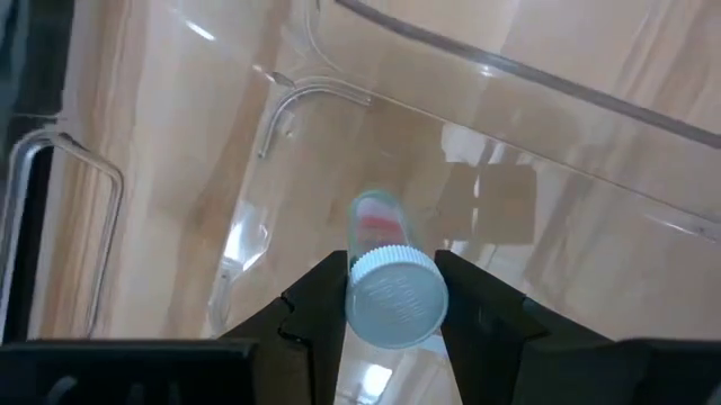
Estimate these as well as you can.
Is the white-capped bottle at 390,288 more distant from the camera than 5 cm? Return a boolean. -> true
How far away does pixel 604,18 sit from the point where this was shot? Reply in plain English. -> Looking through the camera, pixel 604,18 is about 13.9 cm away.
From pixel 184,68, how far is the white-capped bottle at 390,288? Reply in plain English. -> Taking depth into account, pixel 184,68 and the white-capped bottle at 390,288 are 14.3 cm apart.
